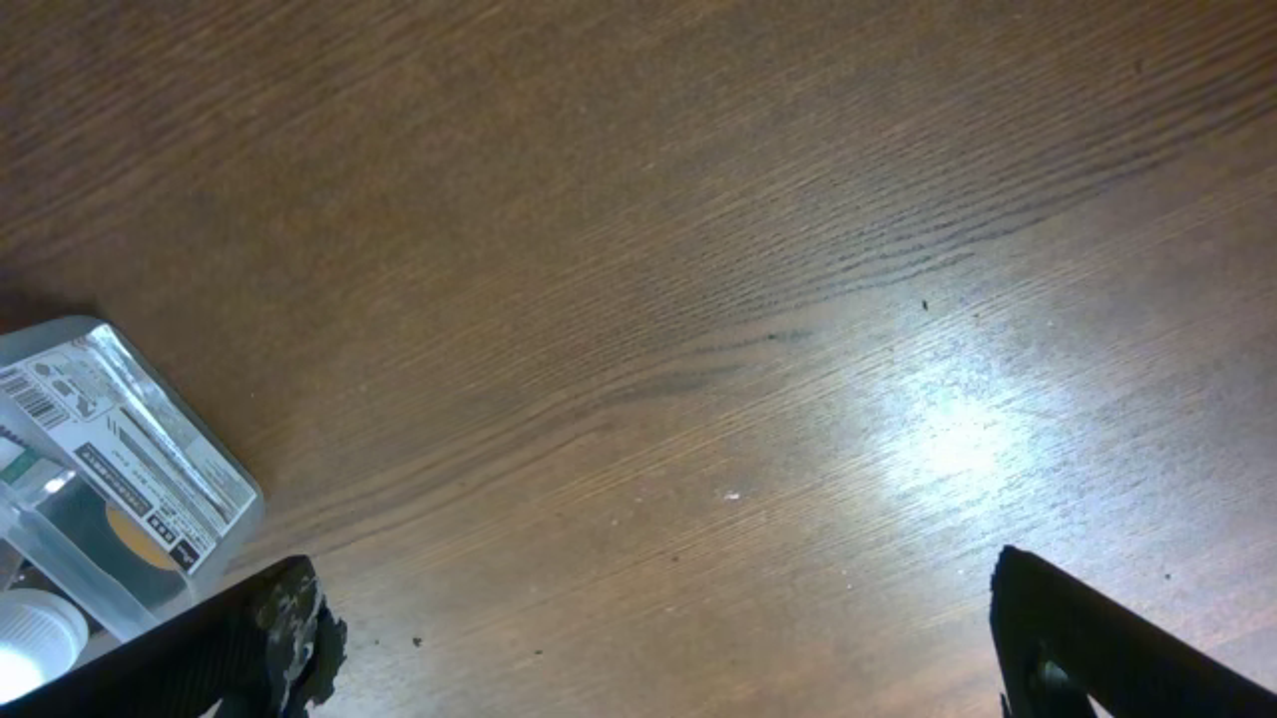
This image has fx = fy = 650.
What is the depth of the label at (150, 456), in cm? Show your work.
True span ≈ 8.9 cm
Edges: (48, 351), (224, 533)
Span in the image = √((224 - 48)² + (533 - 351)²) = 253 px
Depth = focal length · true span / span in the image = 650 · 8.9 / 253 = 22.9 cm
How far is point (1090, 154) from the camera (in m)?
0.265
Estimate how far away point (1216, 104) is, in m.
0.261
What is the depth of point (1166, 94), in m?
0.258
